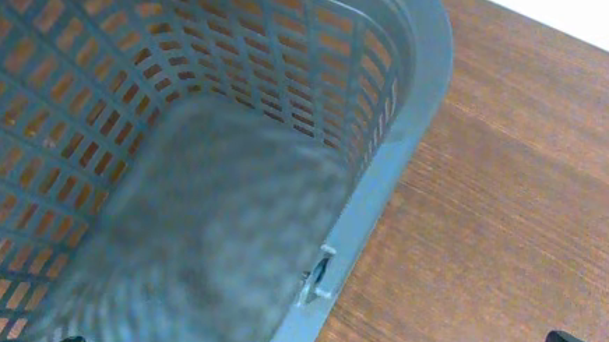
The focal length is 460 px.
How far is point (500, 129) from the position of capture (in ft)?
1.642

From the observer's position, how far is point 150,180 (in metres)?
0.494

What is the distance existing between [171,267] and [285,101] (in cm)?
20.4

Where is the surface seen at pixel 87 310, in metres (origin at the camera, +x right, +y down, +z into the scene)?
(-0.221, 0.142, 0.458)

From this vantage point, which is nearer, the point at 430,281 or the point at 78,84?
the point at 78,84

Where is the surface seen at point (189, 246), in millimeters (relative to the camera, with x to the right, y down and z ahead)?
(-118, 78, 467)

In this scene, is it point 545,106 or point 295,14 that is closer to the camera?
point 295,14

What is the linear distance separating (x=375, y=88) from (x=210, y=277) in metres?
0.267

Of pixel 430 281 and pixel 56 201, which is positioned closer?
pixel 56 201

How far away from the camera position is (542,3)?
1.702 feet

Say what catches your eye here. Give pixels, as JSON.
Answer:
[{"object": "grey mesh basket", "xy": [389, 115]}]

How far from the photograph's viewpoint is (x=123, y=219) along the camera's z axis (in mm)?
483

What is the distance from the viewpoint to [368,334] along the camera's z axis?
17.64 inches

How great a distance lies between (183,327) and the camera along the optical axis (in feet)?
1.448

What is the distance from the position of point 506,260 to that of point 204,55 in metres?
0.363

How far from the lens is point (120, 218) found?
484 mm

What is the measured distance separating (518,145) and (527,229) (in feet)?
0.308

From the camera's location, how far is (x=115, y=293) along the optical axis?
46.0 centimetres
